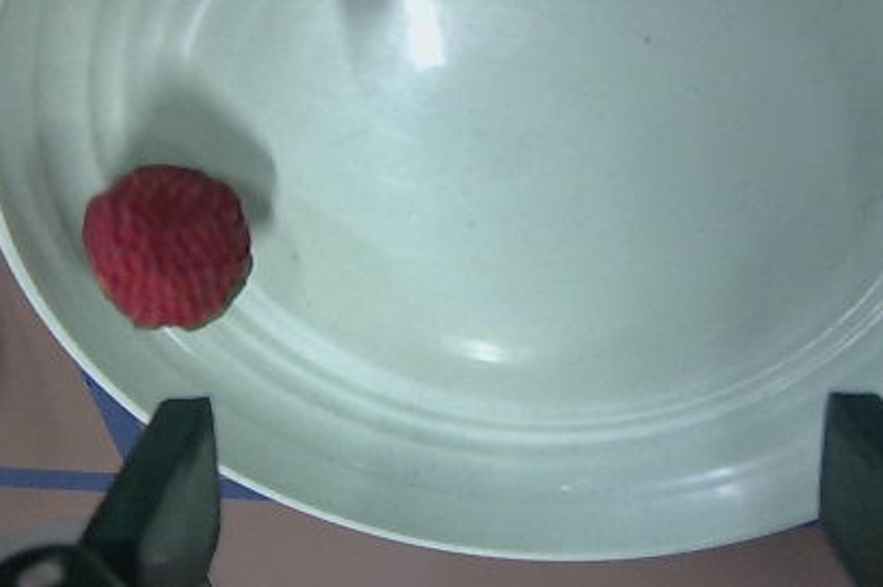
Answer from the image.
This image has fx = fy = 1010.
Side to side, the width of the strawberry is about 3 centimeters.
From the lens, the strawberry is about 19 centimeters away.
